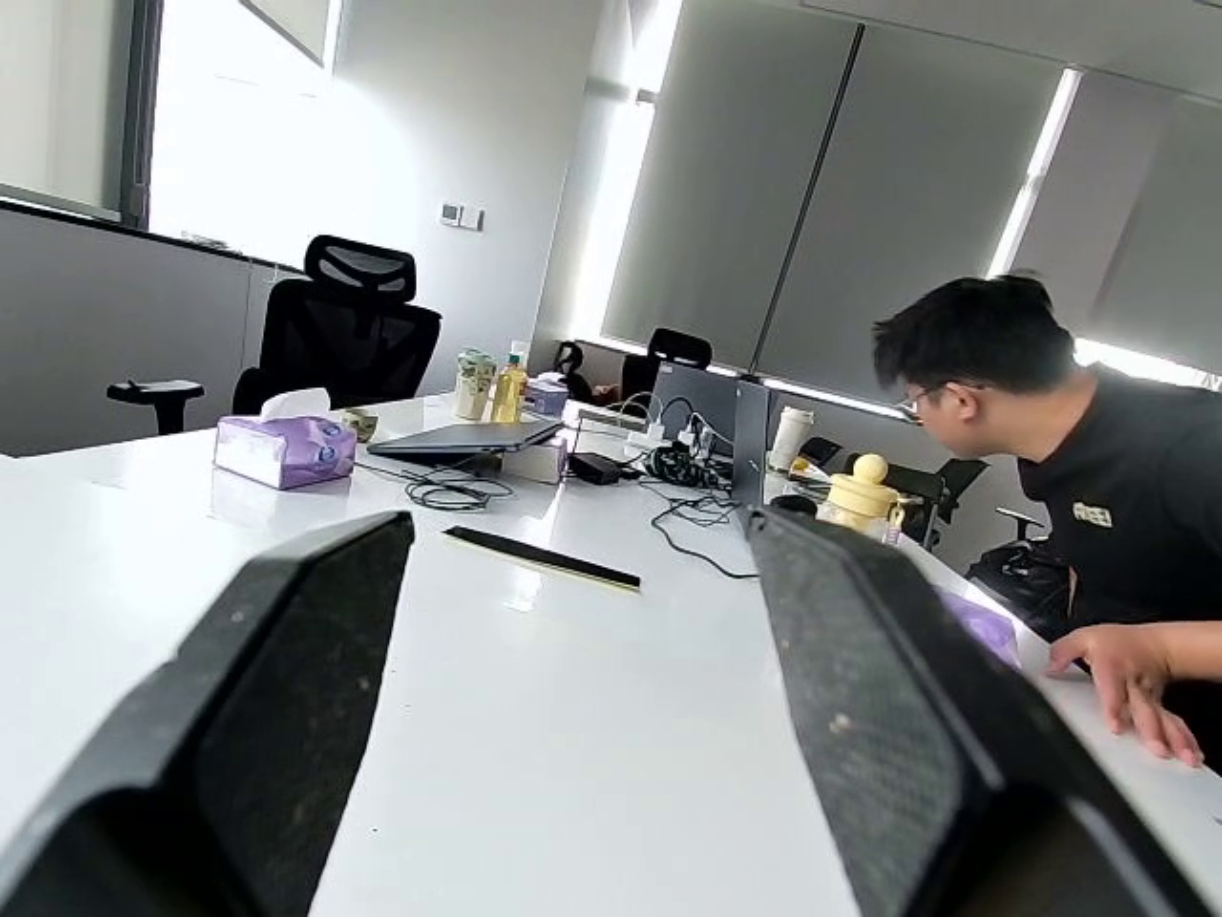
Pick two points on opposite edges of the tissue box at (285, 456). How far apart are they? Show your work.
Physical span ≈ 8.4 cm
Edges: (285, 417), (285, 490)
Span in the image = 490 − 417 = 73 px
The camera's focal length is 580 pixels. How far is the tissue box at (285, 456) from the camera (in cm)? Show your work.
Distance = focal length × physical span / span in the image = 580 × 8.4 / 73 = 66.7 cm
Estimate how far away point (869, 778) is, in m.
0.07
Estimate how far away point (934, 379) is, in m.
0.74
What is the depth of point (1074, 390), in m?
0.71
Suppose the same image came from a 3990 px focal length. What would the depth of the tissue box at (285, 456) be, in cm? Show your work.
Distance = focal length × physical span / span in the image = 3990 × 8.4 / 73 = 459.1 cm
